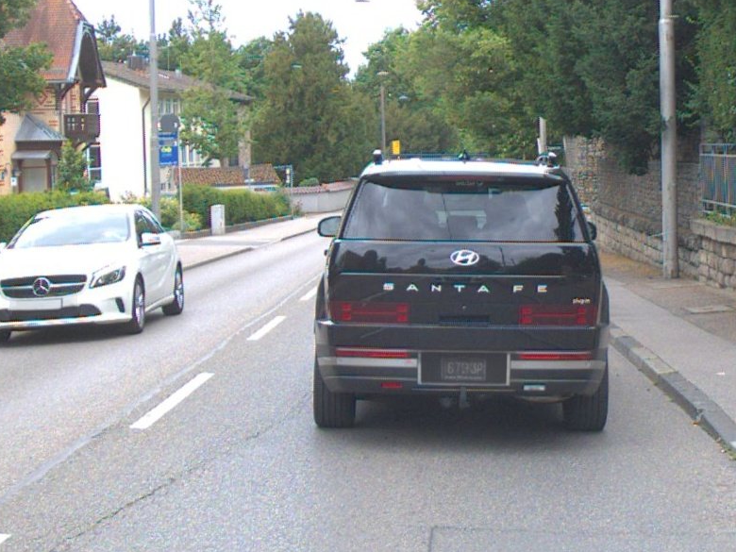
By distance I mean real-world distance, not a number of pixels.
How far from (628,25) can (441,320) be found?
18.5 metres

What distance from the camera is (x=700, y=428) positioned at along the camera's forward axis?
10.1m

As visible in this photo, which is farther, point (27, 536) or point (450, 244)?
point (450, 244)

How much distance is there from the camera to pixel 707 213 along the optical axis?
22.4m

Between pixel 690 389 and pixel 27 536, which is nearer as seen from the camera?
pixel 27 536

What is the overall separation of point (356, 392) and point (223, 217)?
49.3 metres

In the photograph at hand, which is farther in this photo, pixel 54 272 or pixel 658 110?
pixel 658 110

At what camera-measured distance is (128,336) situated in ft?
56.6

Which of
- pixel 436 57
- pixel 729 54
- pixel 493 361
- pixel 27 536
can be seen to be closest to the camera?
pixel 27 536

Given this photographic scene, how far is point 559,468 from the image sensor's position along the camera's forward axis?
868 cm

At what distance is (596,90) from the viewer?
24.0 meters

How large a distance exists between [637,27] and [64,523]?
17.7 metres

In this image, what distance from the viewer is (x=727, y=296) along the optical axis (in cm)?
1958

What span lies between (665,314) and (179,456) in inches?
384

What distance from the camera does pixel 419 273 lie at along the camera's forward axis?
28.8 feet

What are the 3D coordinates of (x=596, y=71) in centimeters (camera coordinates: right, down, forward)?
(398, -339, 2622)

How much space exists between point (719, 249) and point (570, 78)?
8076 mm

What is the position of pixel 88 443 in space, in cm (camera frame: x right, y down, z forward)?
(-167, 95, 925)

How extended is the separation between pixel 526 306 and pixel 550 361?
1.15ft

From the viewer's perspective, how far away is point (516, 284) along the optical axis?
879 centimetres

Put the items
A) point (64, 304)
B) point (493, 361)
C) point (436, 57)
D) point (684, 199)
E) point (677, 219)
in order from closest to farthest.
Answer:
1. point (493, 361)
2. point (64, 304)
3. point (677, 219)
4. point (684, 199)
5. point (436, 57)

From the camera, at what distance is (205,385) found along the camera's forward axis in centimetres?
1216

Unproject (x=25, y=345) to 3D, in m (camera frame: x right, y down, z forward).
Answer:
(-3.77, 0.73, 16.97)
